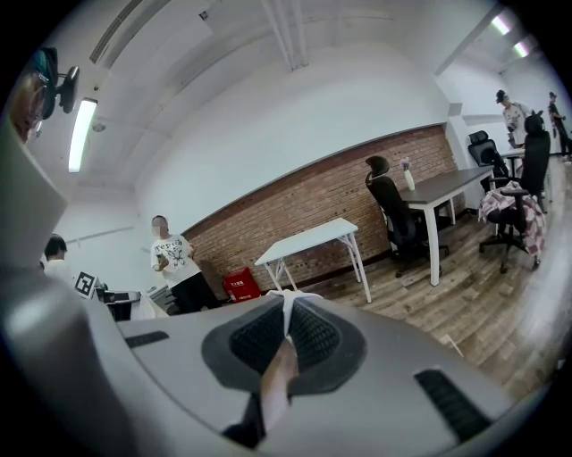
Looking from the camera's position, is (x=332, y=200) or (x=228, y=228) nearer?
(x=332, y=200)

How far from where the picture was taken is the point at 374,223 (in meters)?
1.526

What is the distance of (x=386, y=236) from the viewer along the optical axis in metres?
1.521

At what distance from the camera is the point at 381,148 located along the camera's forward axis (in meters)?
1.368

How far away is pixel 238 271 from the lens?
1893mm

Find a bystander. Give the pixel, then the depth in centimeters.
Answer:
(174, 260), 134.6 centimeters

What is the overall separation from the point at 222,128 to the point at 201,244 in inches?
73.08

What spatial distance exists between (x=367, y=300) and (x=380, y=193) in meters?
0.991

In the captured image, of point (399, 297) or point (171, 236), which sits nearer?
point (399, 297)

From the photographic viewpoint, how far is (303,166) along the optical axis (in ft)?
4.851

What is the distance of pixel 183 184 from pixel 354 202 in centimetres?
252.4

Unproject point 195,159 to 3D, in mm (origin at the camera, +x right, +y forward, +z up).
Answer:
(-1402, 1693, 1031)

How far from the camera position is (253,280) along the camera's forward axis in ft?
6.369

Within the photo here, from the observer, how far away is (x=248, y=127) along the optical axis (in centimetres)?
148.9

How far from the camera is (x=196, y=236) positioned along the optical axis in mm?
2070

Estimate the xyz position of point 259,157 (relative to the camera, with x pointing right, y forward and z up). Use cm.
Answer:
(-34.2, 153.2, 85.4)

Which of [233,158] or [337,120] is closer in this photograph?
[337,120]

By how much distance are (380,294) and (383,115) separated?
2058mm
